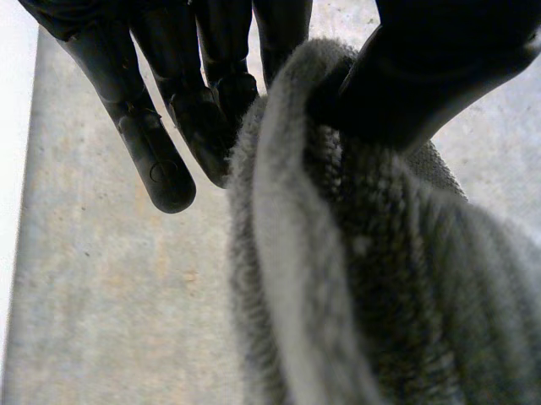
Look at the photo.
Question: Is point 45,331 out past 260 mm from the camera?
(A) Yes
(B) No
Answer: A

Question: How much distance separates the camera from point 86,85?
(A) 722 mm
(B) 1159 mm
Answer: A

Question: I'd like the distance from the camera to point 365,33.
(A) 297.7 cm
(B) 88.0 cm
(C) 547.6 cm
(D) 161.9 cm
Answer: B

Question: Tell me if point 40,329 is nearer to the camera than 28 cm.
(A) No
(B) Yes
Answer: A

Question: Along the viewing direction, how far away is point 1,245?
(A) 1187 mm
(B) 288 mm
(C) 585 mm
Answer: C

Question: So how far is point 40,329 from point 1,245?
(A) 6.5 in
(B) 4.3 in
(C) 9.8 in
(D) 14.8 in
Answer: A

